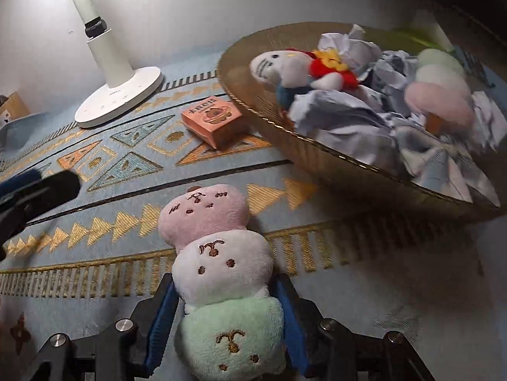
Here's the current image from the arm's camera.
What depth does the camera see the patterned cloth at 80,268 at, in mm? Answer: roughly 156 mm
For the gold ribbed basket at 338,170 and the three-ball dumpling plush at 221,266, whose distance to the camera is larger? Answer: the three-ball dumpling plush
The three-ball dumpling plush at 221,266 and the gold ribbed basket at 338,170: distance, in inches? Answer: roughly 2.5 in
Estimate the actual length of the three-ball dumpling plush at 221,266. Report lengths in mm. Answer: roughly 48 mm
